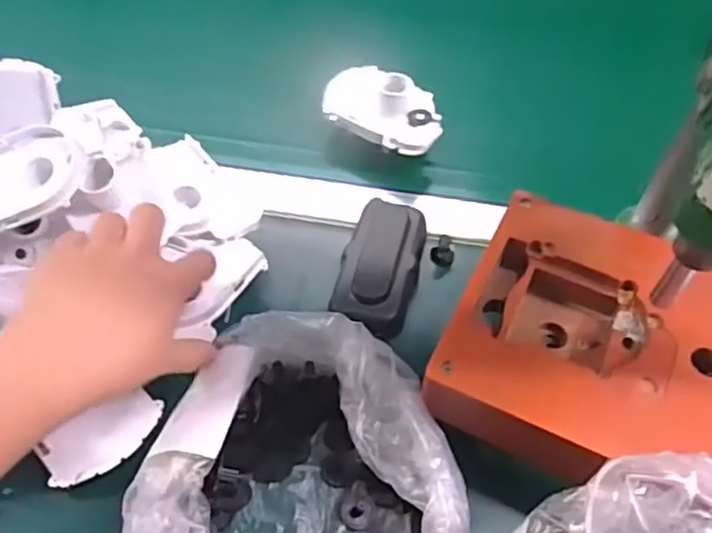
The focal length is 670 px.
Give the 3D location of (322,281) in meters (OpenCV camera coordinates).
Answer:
(-0.023, 0.011, 0.463)

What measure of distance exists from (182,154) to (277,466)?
0.225 meters

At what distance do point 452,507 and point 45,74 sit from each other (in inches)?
14.90

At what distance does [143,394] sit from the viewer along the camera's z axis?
0.397 metres

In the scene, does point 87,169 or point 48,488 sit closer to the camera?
point 48,488

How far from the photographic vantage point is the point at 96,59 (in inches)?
69.78

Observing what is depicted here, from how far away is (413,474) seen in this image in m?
0.340

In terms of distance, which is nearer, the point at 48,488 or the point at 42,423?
the point at 42,423

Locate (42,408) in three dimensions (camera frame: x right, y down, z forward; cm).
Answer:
(-13.9, 6.3, 29.7)

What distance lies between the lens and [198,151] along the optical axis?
47.7 cm

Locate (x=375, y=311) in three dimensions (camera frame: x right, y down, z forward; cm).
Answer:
(1.3, 2.9, 42.9)

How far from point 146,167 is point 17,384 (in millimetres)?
197

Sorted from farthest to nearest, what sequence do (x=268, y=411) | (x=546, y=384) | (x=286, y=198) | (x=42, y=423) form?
(x=286, y=198)
(x=268, y=411)
(x=546, y=384)
(x=42, y=423)

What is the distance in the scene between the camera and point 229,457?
37.8 cm

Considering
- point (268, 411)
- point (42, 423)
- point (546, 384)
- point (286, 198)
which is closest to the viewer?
point (42, 423)

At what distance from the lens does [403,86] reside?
51.4 cm

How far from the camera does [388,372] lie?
37.4 cm

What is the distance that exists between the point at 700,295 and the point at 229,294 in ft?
0.913

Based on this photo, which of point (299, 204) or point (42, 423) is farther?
point (299, 204)

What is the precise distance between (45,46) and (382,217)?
1.558 meters

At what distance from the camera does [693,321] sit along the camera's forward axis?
1.206 ft

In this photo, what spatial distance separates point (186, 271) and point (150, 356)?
5.5 cm

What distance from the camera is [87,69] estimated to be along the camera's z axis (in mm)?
1789
